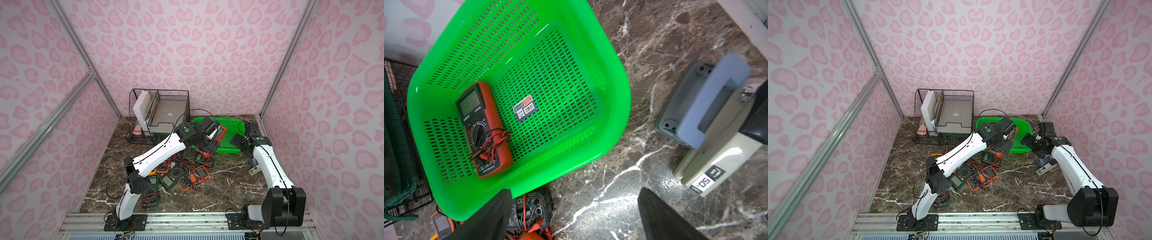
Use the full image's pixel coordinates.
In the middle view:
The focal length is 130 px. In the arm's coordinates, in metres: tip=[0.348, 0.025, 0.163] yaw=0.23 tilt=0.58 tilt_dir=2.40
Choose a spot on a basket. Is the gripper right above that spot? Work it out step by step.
Basket: at (570, 73)
Where the gripper would land: (605, 151)
Gap right in the image ≈ -0.060 m
Gap up in the image ≈ 0.132 m
Image right, in the arm's axes = (cos(yaw), sin(yaw)) = (cos(0.23), sin(0.23)) = (0.974, 0.228)
Image up, in the arm's axes = (-sin(yaw), cos(yaw)) = (-0.228, 0.974)
Move = gap right · image right + gap up · image up = -0.060 · (0.974, 0.228) + 0.132 · (-0.228, 0.974) = (-0.089, 0.115) m
New position = tip + move = (0.348, 0.025) + (-0.089, 0.115) = (0.259, 0.140) m
Distance to move = √((-0.089)² + 0.115²) = 0.145 m
Lined up (within 0.02 m)? 0.145 ≥ 0.02, so no
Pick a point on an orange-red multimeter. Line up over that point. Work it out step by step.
Orange-red multimeter: at (484, 128)
Where the gripper would land: (605, 151)
Gap right in the image ≈ -0.240 m
Gap up in the image ≈ 0.034 m
Image right, in the arm's axes = (cos(yaw), sin(yaw)) = (cos(0.23), sin(0.23)) = (0.974, 0.228)
Image up, in the arm's axes = (-sin(yaw), cos(yaw)) = (-0.228, 0.974)
Move = gap right · image right + gap up · image up = -0.240 · (0.974, 0.228) + 0.034 · (-0.228, 0.974) = (-0.242, -0.022) m
New position = tip + move = (0.348, 0.025) + (-0.242, -0.022) = (0.106, 0.003) m
Distance to move = √((-0.242)² + (-0.022)²) = 0.243 m
Lined up already (within 0.02 m)? 0.243 ≥ 0.02, so no
